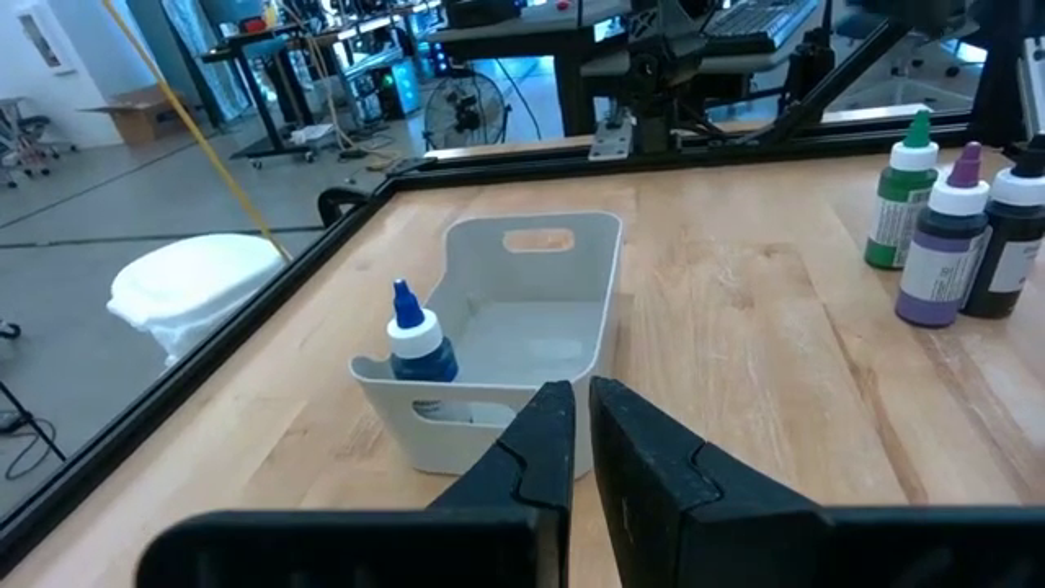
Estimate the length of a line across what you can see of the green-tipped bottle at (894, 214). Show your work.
Actual size ≈ 11.7 cm
Edge pixels: (874, 267), (930, 120)
Size in the image = √((930 − 874)² + (267 − 120)²) = 157 px
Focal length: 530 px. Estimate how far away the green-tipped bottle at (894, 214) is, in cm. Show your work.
Depth = focal length × actual size ÷ size in the image = 530 × 11.7 ÷ 157 = 39.5 cm
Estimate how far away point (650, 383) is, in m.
0.365
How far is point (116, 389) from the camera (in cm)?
189.7
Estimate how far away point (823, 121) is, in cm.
71.5
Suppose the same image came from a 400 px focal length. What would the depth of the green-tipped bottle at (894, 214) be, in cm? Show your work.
Depth = focal length × actual size ÷ size in the image = 400 × 11.7 ÷ 157 = 29.8 cm
